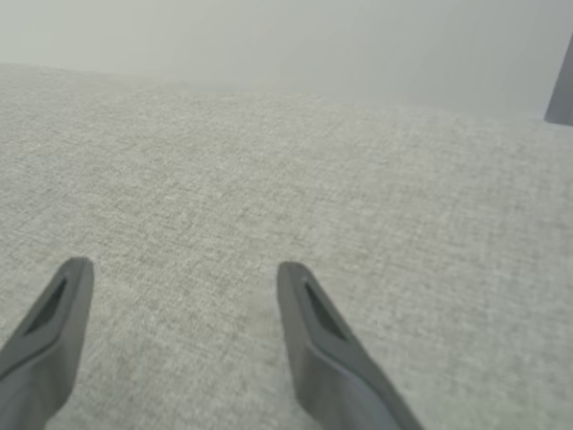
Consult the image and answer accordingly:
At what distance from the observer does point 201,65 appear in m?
0.64

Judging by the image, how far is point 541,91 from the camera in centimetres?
50.2

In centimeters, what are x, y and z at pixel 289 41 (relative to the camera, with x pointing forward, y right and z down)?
(57.3, 0.1, -20.2)

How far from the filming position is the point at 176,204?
16.0 cm

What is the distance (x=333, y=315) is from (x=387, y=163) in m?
0.11

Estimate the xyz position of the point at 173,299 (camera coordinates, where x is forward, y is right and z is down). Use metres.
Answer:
(0.122, -0.030, 0.023)

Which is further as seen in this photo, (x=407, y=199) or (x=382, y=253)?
(x=407, y=199)

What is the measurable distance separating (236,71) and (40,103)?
1.290ft

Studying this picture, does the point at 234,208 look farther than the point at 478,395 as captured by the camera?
Yes

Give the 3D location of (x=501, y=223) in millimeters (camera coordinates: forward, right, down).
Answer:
(158, 64, 3)

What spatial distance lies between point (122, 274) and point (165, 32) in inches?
22.89

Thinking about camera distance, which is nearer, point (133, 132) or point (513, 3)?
point (133, 132)

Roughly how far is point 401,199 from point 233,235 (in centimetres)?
5.9

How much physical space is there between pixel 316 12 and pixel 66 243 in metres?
0.47

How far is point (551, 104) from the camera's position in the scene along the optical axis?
0.51 metres

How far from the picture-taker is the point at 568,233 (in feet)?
0.51

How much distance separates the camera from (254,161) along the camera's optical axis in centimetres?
19.0

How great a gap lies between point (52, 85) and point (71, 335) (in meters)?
0.25

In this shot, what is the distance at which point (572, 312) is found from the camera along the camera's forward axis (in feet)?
0.41

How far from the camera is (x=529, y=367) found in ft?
0.37

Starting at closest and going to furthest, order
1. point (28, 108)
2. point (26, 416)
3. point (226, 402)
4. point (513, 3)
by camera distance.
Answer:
point (26, 416) < point (226, 402) < point (28, 108) < point (513, 3)

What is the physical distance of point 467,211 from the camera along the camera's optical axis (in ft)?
0.53

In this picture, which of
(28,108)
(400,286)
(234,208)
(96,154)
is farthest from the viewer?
(28,108)
